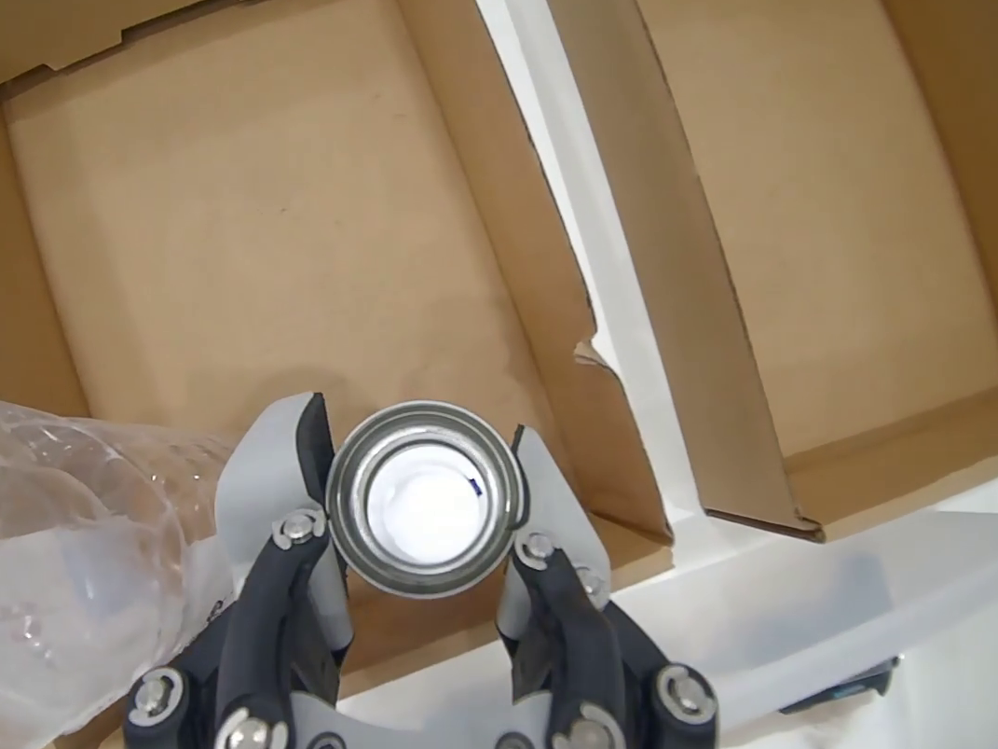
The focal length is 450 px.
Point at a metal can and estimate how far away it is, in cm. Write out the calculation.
Position in the image: (424, 486)
Edges: (327, 499), (525, 499)
Size in pixels = 525 - 327 = 198 px
Real size ≈ 4.7 cm
Distance = focal length · real size / size in pixels = 450 · 4.7 / 198 = 10.7 cm
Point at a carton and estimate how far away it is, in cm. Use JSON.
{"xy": [175, 185], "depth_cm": 20.0}
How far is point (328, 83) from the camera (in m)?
0.20
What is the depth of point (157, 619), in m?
0.08
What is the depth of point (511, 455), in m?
0.11
